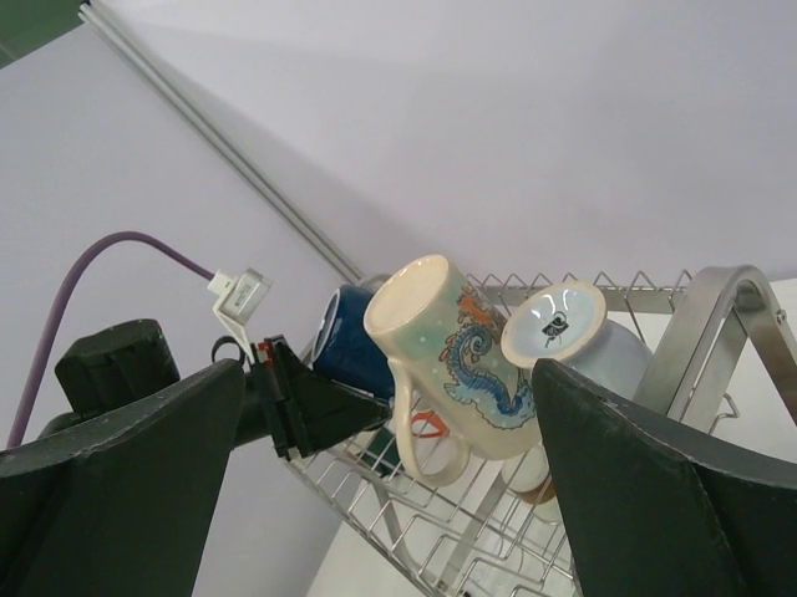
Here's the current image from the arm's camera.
**Question:** What's the remaining forward stroke to the navy mug at column 346, row 357 in centimeters? Reply in plain English.
**Answer:** 14.2 centimeters more.

**Question:** What's the remaining forward stroke to the printed mug at column 436, row 326 in centimeters? Reply in plain English.
**Answer:** 10.2 centimeters more.

**Question:** If you want to line up with the navy mug at column 346, row 357, is it a left or a right move? Reply in plain English.
**Answer:** The navy mug at column 346, row 357? left.

**Question:** Could you work out how far sideways the hand must move to line up with the printed mug at column 436, row 326 in centimeters? Reply in plain English.
**Answer:** Approximately 2.8 centimeters to the right.

